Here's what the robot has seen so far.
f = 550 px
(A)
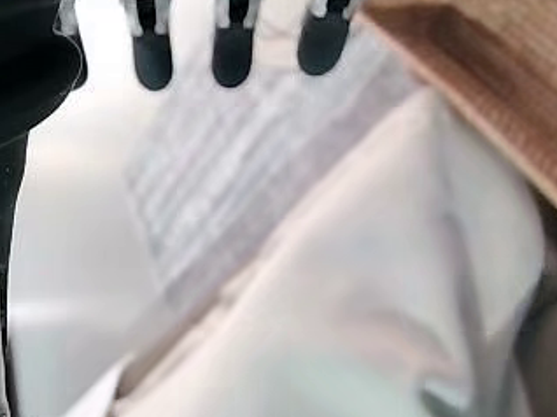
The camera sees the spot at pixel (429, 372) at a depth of 386 millimeters.
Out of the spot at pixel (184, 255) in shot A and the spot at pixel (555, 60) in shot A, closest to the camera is the spot at pixel (555, 60) in shot A.
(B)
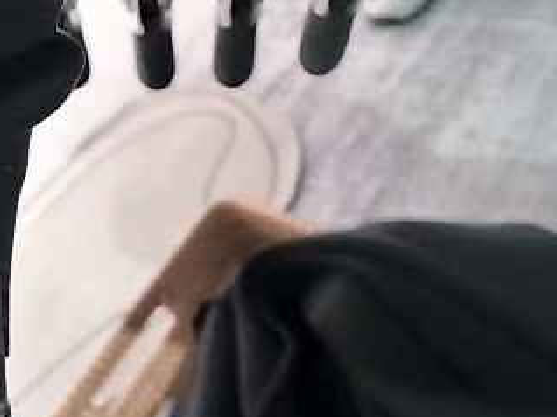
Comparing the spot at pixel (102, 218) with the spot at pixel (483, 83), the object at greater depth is the spot at pixel (102, 218).
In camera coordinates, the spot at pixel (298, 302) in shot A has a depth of 428 millimeters.
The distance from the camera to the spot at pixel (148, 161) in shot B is 865 millimeters.
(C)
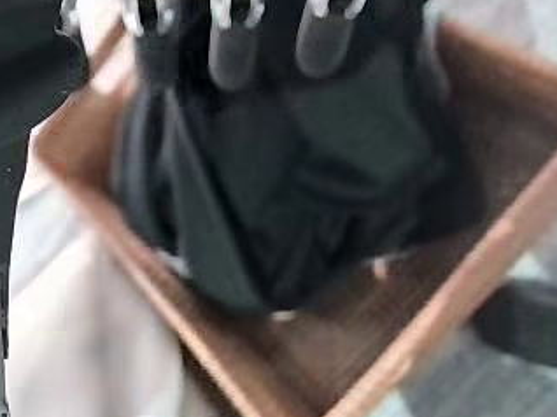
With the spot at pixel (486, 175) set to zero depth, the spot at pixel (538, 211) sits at -68 millimeters.
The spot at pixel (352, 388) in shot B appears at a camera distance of 235 millimeters.
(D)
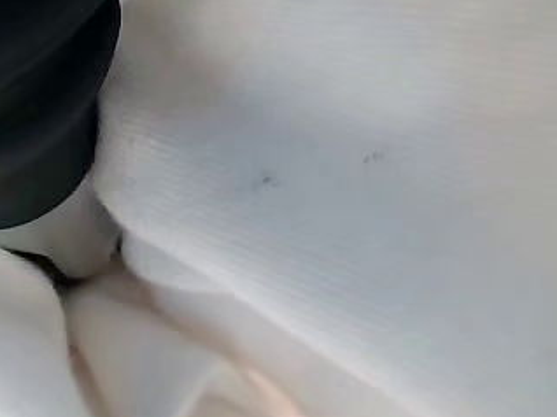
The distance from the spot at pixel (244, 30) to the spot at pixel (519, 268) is 43 millimeters.
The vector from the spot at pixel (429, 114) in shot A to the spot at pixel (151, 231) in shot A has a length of 855 millimeters.
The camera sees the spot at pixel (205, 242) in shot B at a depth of 414 millimeters.
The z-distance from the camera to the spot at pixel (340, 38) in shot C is 181 millimeters.
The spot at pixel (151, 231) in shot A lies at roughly 1238 millimeters from the camera.
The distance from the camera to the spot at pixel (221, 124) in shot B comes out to 846 millimeters.
